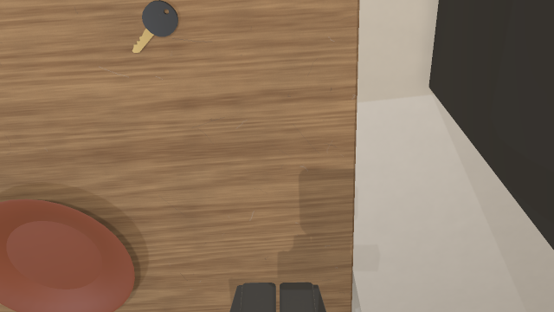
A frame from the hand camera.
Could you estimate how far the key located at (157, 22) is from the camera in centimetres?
Approx. 33.1 centimetres

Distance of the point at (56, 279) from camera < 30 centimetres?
No

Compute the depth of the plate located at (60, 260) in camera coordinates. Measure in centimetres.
Approx. 45.4 centimetres

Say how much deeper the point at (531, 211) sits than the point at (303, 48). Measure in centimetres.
Approx. 43.1 centimetres

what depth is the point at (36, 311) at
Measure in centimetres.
Approx. 47.6 centimetres

